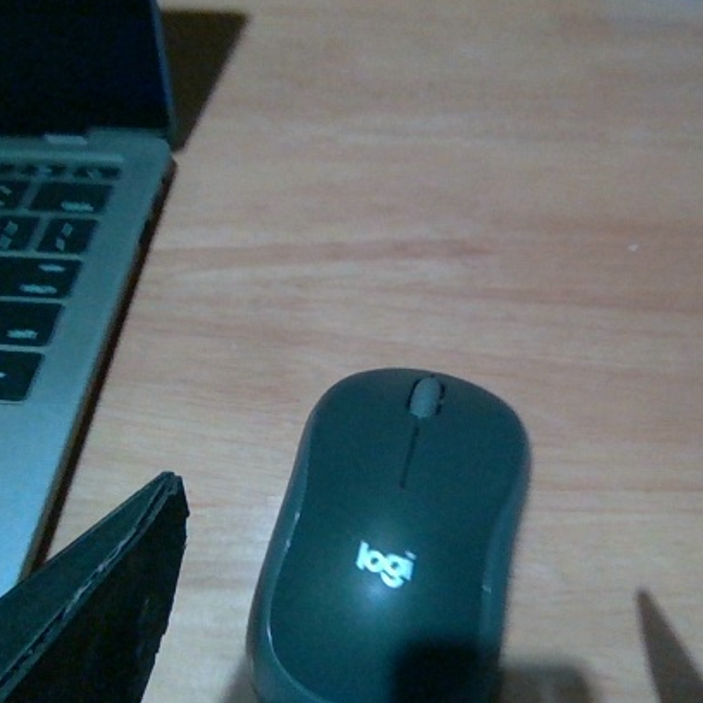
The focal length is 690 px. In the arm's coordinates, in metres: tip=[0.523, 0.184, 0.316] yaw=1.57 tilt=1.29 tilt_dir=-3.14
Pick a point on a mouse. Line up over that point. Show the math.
Mouse: at (395, 519)
Going straight down, the gripper lands at: (441, 632)
Error right in the image ≈ -0.010 m
Error up in the image ≈ 0.022 m
Image right, in the arm's axes = (cos(yaw), sin(yaw)) = (cos(1.57), sin(1.57)) = (0.001, 1.000)
Image up, in the arm's axes = (-sin(yaw), cos(yaw)) = (-1.000, 0.001)
Move = error right × image right + error up × image up = -0.010 × (0.001, 1.000) + 0.022 × (-1.000, 0.001) = (-0.022, -0.010) m
New position = tip + move = (0.523, 0.184) + (-0.022, -0.010) = (0.501, 0.174) m
Distance to move = √((-0.022)² + (-0.010)²) = 0.024 m
Lined up before moving (within 0.02 m)? 0.024 ≥ 0.02, so no
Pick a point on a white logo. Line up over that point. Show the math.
White logo: at (385, 562)
Going straight down, the gripper lands at: (441, 632)
Error right in the image ≈ -0.012 m
Error up in the image ≈ 0.013 m
Image right, in the arm's axes = (cos(yaw), sin(yaw)) = (cos(1.57), sin(1.57)) = (0.001, 1.000)
Image up, in the arm's axes = (-sin(yaw), cos(yaw)) = (-1.000, 0.001)
Move = error right × image right + error up × image up = -0.012 × (0.001, 1.000) + 0.013 × (-1.000, 0.001) = (-0.013, -0.012) m
New position = tip + move = (0.523, 0.184) + (-0.013, -0.012) = (0.510, 0.172) m
Distance to move = √((-0.013)² + (-0.012)²) = 0.018 m
Lined up before moving (within 0.02 m)? 0.018 < 0.02, so yes
